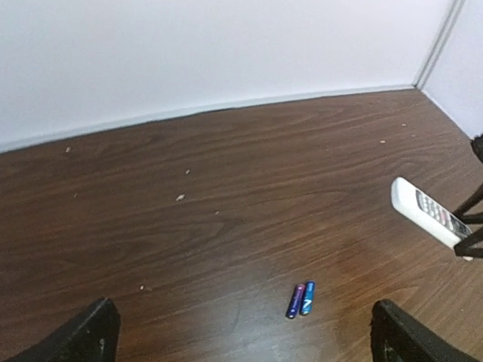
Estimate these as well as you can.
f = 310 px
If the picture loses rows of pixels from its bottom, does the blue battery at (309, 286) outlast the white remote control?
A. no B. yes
A. no
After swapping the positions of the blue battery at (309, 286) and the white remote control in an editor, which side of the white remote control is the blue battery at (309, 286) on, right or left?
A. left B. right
B. right
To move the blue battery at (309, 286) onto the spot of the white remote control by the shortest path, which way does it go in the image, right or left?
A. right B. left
A. right
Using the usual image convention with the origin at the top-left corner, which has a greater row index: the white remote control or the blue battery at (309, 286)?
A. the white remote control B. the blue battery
B. the blue battery
